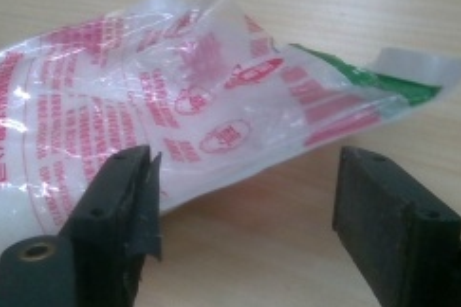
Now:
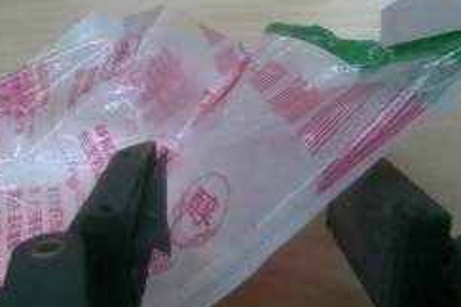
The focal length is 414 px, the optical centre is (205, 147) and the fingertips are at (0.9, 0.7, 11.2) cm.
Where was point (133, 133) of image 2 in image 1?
[180, 79]
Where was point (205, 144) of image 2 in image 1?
[235, 101]
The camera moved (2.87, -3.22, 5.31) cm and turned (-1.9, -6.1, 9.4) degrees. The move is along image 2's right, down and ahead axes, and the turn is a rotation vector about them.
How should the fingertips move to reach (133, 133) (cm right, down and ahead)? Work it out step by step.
Same point in image 1: (180, 79)
Lens distortion: small
With the camera's turn undone = (180, 79) rotated by (1.9, 6.1, -9.4) degrees = (212, 66)
Disparity in x = 212 - 133 = 79 px
Pixels from centre = 212 - 205 = 7 px
Depth = (focal length × move right - pixels from centre × move ahead) / disparity = (414 × 2.87 - 7 × 5.31) / 79 = (1188.18 - 37.17) / 79 = 1151.01 / 79 = 14.6 cm
Right of the camera = (x - centre x) × depth / focal length = (133 - 205) × 14.6 / 414 = -2.5 cm
Down from the camera = (y - centre y) × depth / focal length = (133 - 147) × 14.6 / 414 = -0.5 cm
From the fingertips = (right, down, depth) - fingertips = (-2.5, -0.5, 14.6) - (0.9, 0.7, 11.2) = (-3.4, -1.2, 3.4) cm
Between the fingers? no
